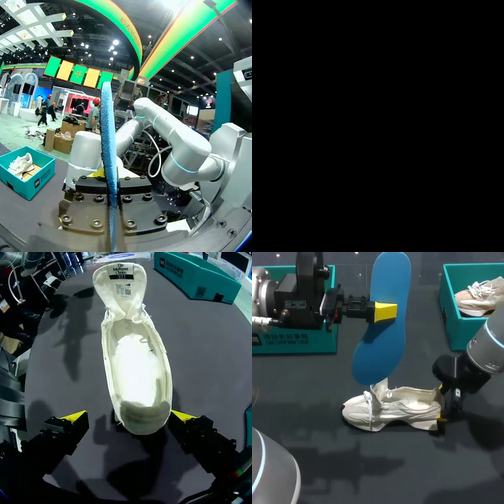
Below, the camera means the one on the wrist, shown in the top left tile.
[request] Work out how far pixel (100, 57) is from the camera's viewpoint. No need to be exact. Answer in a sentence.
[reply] Pixel (100, 57) is at a depth of 613 centimeters.
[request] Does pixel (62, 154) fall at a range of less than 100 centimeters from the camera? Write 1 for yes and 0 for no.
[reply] 0
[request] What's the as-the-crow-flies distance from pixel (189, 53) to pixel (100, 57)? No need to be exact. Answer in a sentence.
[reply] The estimated distance from pixel (100, 57) to pixel (189, 53) is 535 centimeters.
